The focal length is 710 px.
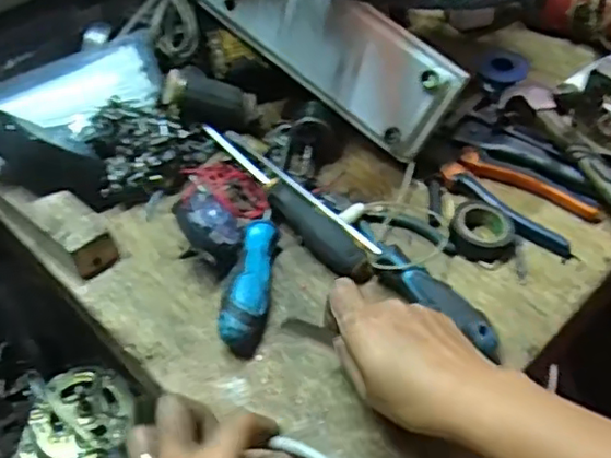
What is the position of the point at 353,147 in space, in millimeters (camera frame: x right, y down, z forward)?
(47, -80, 684)

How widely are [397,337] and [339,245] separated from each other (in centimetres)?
14.8

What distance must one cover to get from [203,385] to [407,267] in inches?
7.02

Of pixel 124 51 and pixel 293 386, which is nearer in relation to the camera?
pixel 293 386

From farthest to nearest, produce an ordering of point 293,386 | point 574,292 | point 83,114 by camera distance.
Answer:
point 83,114 → point 574,292 → point 293,386

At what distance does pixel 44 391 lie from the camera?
758mm

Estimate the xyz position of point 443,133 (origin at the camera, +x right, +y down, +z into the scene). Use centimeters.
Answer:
(13.0, -9.0, 66.3)

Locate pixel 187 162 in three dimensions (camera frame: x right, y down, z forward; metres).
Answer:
(-0.109, -0.062, 0.648)

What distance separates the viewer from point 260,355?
1.759 ft

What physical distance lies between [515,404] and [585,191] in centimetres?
30.0

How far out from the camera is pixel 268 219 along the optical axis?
1.980 feet

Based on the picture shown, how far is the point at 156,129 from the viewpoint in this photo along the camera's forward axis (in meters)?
0.628

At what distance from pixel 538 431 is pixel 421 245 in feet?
0.780

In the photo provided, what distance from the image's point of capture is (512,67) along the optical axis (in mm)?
711

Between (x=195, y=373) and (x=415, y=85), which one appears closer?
(x=195, y=373)

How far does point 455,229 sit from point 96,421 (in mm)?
434

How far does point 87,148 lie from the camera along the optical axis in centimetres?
64.9

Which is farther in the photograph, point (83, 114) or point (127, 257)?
point (83, 114)

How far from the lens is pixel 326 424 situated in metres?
0.505

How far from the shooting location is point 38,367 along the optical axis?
0.835 meters

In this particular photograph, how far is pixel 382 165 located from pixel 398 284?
0.144 meters

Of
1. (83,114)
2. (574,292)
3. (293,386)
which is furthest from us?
(83,114)

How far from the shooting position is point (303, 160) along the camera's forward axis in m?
0.643
